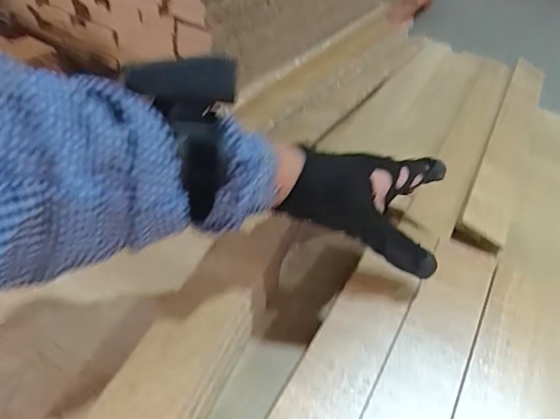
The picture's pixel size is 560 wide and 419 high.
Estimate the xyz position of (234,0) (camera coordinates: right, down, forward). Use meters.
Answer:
(-0.051, -0.234, 0.536)

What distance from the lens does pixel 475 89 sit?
70.5 cm

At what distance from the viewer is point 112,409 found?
0.940 feet

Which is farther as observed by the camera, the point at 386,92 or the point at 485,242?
the point at 386,92

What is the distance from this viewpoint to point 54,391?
0.34 metres

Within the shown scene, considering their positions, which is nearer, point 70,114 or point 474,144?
point 70,114

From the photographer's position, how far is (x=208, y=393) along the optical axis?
12.76 inches

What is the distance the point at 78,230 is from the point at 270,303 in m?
0.20

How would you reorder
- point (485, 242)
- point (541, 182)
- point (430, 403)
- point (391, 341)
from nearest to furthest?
point (430, 403) < point (391, 341) < point (485, 242) < point (541, 182)

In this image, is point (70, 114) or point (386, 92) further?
point (386, 92)

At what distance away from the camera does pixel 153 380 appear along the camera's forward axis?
0.981 ft

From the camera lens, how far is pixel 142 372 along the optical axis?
0.990 ft

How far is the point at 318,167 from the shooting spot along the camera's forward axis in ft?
1.14

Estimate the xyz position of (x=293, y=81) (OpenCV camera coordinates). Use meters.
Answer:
(0.017, -0.167, 0.625)

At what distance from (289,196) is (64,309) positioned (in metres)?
0.22

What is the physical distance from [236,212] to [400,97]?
441 mm

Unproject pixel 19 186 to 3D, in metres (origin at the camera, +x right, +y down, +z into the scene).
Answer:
(-0.125, -0.011, 0.225)

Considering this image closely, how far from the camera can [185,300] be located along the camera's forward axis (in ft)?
1.15

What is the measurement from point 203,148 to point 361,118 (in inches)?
14.94

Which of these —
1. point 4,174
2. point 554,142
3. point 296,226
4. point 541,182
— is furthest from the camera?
point 554,142

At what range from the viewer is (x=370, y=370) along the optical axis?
320 mm

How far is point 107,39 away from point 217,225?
375mm

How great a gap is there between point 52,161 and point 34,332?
0.20m
